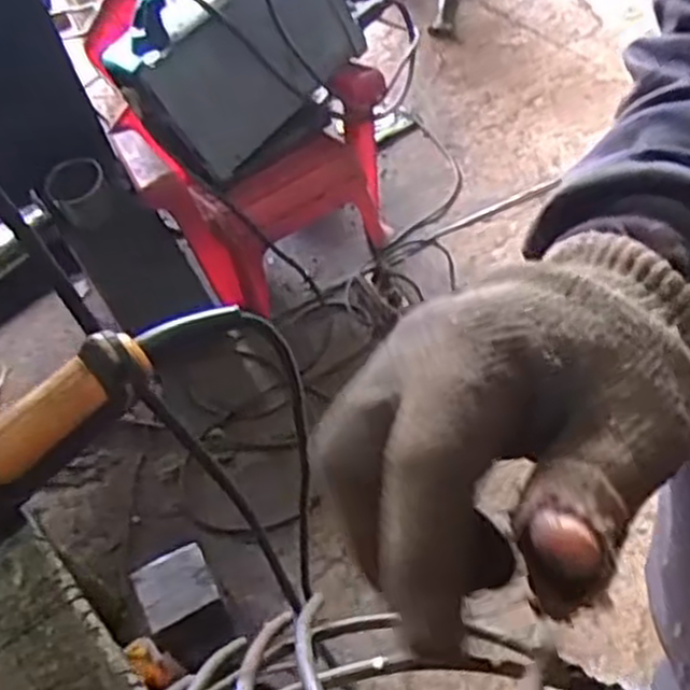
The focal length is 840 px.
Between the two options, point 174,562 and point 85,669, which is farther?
point 174,562

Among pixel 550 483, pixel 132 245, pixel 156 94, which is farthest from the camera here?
pixel 132 245

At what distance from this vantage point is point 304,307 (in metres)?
1.564

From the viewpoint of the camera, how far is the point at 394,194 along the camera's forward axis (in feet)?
5.652

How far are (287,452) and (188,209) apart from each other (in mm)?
438

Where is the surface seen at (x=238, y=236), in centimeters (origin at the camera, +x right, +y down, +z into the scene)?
(-18.3, -18.9, 148.1)

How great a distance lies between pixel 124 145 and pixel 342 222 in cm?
43.3

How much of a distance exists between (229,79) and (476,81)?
71.3 centimetres

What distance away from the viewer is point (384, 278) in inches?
59.49

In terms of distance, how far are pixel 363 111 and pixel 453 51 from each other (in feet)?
1.851

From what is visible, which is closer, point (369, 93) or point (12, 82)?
point (12, 82)

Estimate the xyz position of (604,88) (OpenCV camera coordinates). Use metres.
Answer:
(0.580, -0.574, 1.846)

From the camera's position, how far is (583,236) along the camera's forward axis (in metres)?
0.279

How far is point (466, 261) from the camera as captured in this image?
1588 millimetres

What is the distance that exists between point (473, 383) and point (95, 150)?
1340 millimetres

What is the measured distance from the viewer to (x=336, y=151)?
151.4 cm

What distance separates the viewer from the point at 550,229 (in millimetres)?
303

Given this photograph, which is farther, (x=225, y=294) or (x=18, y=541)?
(x=225, y=294)

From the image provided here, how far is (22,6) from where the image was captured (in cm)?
118.1

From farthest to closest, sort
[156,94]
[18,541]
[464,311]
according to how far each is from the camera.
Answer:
[156,94]
[18,541]
[464,311]

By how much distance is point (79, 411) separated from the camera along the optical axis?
0.372m

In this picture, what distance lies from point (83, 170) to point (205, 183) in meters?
0.189

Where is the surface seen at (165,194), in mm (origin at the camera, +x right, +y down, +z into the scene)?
(-293, -248, 1412)
